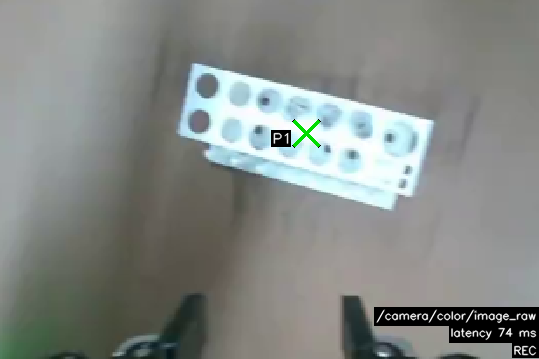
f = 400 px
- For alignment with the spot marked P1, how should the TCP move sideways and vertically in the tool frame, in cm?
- Move 1.6 cm right and 6.4 cm up.
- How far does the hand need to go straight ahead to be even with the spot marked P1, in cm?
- That'd be 21.4 cm.
